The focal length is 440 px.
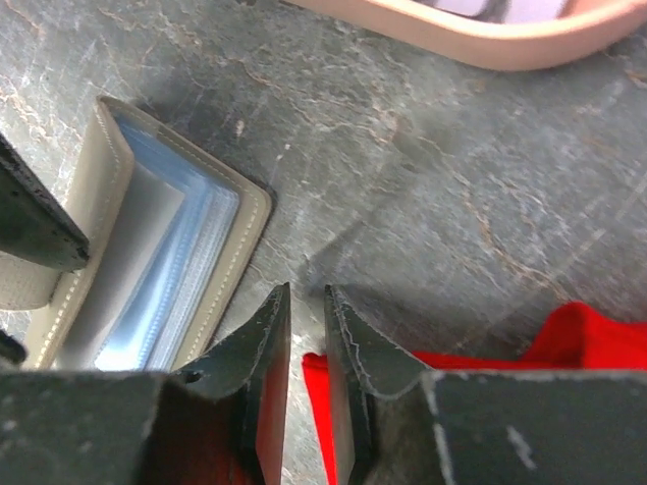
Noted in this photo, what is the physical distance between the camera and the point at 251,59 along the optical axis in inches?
6.02

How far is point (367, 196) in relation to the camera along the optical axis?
0.144 meters

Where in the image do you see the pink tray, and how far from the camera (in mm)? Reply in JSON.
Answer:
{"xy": [493, 44], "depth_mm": 89}

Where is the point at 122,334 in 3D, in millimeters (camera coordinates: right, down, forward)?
(-69, 32, 149)

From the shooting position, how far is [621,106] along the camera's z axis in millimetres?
115

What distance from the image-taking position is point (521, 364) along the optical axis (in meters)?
0.124

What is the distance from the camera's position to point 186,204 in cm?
14.5

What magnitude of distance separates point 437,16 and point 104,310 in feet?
0.413

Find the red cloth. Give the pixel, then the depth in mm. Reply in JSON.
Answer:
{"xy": [646, 355], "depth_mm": 96}

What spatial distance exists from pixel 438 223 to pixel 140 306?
0.102 m

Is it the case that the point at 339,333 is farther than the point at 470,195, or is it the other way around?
the point at 470,195

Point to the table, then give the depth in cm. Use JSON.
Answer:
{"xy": [493, 202], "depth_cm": 13.0}

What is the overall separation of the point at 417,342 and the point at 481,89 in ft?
0.262

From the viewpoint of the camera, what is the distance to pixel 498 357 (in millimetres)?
135

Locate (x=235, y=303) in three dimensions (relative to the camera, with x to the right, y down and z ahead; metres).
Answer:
(-0.034, 0.024, 0.170)

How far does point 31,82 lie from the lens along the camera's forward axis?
19.7cm

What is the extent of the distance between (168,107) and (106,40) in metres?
0.042

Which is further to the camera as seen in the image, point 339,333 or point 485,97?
point 485,97

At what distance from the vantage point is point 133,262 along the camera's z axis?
140mm

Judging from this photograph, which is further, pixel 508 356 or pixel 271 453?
pixel 508 356
